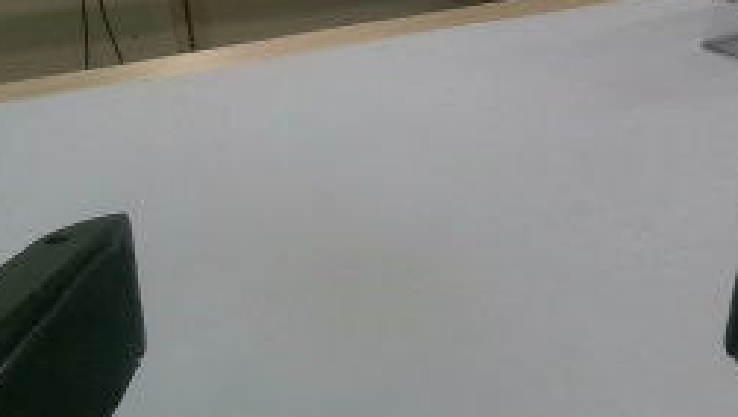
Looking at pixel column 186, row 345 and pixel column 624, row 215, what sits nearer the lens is pixel column 186, row 345.
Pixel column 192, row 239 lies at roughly 26 cm from the camera.
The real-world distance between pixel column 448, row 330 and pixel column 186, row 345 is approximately 9 cm.
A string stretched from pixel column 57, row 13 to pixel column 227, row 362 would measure 133 cm.
